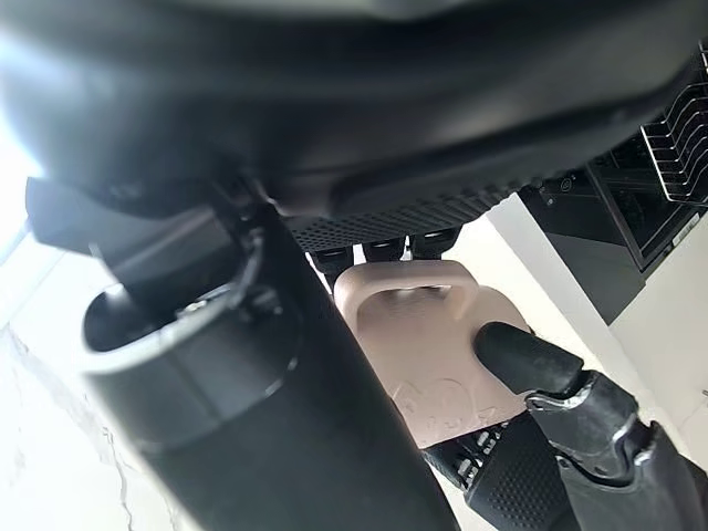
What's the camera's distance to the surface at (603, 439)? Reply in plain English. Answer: In camera coordinates, the surface at (603, 439) has a depth of 11.4 centimetres.
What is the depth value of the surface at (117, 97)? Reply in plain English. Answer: Seen from the camera, the surface at (117, 97) lies at a depth of 4.4 centimetres.
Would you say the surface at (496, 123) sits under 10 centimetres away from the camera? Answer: yes
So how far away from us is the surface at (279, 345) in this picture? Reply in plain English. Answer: The surface at (279, 345) is at a depth of 6.0 centimetres.
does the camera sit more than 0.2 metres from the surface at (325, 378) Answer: no
